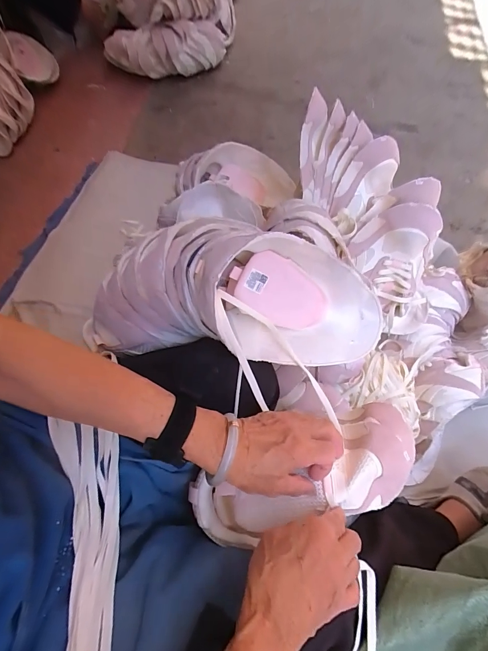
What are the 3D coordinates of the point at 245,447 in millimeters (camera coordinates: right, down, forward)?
(2, 110, 300)

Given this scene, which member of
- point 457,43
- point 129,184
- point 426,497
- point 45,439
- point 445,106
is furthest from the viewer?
point 457,43

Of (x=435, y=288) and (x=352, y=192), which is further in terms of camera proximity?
(x=435, y=288)

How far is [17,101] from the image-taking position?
115.4cm

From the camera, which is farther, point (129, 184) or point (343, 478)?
point (129, 184)

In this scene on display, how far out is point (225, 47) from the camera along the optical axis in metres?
1.353

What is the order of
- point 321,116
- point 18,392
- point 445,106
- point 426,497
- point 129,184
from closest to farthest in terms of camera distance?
1. point 18,392
2. point 321,116
3. point 426,497
4. point 129,184
5. point 445,106

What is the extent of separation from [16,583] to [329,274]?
0.410m

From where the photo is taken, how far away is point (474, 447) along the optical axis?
72.5 centimetres

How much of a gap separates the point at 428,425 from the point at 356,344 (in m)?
0.301

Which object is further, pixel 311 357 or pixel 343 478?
pixel 311 357

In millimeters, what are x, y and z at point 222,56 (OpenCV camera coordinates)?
(-93, -1166, 1432)

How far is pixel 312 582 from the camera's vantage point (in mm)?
249

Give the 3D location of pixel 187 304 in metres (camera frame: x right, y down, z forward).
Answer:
(-0.068, -0.026, 0.399)

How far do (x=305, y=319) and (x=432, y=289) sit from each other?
1.379 ft

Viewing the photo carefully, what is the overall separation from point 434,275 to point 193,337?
548 millimetres

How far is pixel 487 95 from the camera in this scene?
1.229 meters

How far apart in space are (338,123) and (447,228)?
0.619m

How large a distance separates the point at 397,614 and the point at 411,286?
1.429 ft

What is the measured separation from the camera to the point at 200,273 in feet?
1.215

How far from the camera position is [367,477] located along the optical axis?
33.7 centimetres

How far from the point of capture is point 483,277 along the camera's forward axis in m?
0.670

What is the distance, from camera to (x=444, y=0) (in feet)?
5.398
